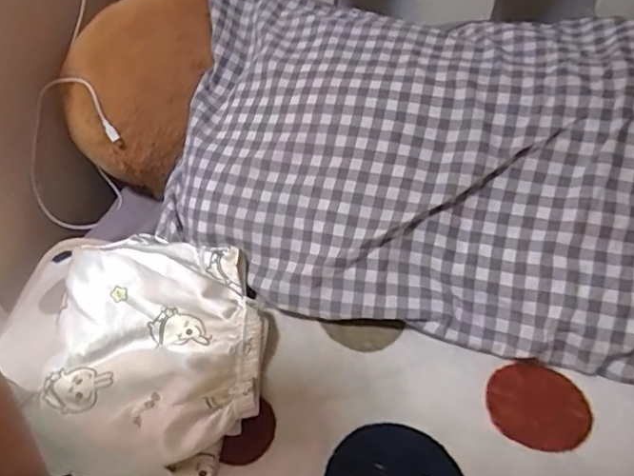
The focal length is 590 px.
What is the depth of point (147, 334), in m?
0.516
